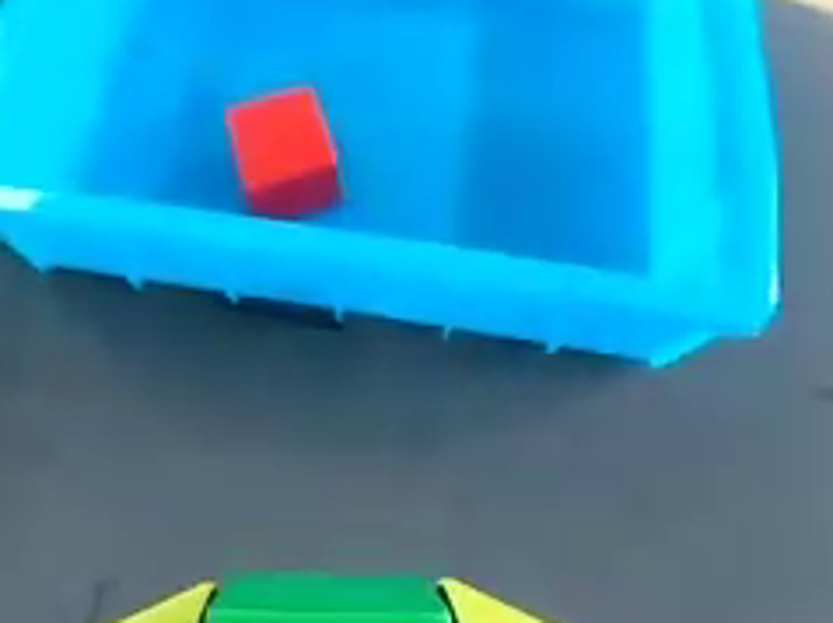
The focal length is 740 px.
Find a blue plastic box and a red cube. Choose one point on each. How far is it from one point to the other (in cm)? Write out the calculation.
Blue plastic box: at (512, 12), depth ≈ 26.8 cm
Red cube: at (278, 134), depth ≈ 22.3 cm
Offset in the image plane ≈ 10.7 cm
Depth offset = 26.8 - 22.3 = 4.5 cm
Distance = √(offset in the image plane² + depth offset²) = √(10.7² + 4.5²) = 11.6 cm
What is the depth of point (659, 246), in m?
0.234
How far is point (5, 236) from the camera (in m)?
0.209
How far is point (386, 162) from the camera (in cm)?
25.3
